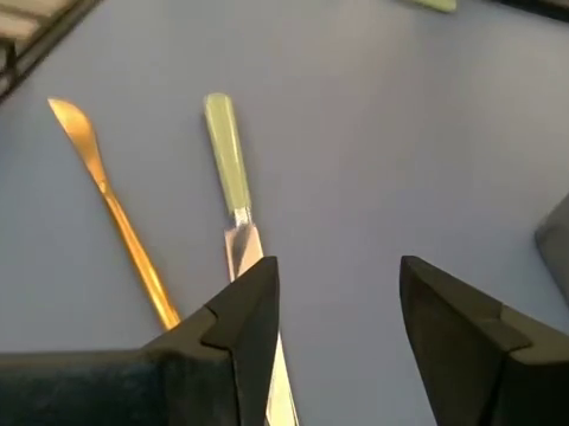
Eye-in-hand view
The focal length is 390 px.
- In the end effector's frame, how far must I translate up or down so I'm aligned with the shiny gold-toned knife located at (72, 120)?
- 25 millimeters up
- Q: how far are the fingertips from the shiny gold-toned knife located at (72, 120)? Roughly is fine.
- approx. 219 millimeters
